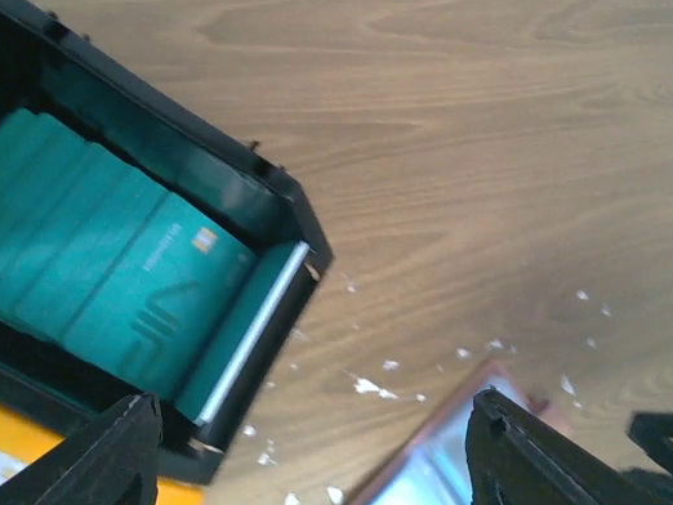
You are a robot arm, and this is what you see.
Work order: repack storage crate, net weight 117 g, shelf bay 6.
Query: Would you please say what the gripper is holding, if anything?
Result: The gripper does not appear to be holding anything.
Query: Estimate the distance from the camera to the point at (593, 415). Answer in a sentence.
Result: The depth is 33.7 cm.
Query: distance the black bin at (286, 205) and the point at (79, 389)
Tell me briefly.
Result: Close to 10.7 cm.
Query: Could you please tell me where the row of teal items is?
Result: Inside the black box.
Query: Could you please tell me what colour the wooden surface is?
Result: The wooden surface is brown.
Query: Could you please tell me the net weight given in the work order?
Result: The net weight given is 117 g.
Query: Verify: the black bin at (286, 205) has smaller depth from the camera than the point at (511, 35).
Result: Yes.
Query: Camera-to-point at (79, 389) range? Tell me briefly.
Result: 18.7 cm from the camera.
